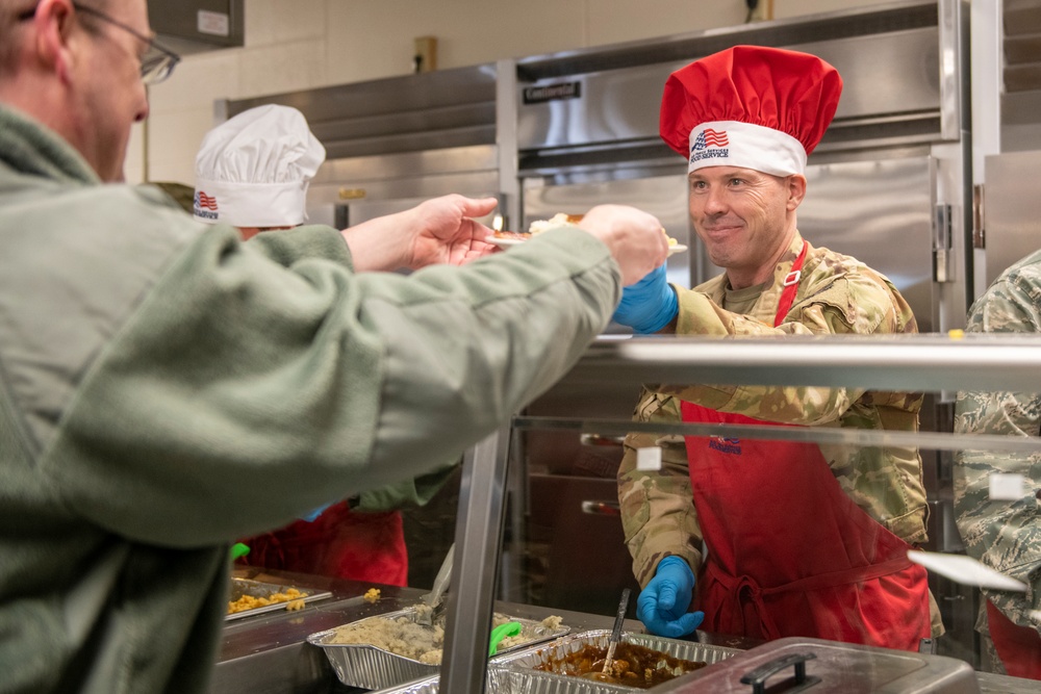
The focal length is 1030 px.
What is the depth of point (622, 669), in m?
1.240
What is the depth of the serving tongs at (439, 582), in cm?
183.3
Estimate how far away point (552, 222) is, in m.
1.382
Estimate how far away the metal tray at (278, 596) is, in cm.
215.0
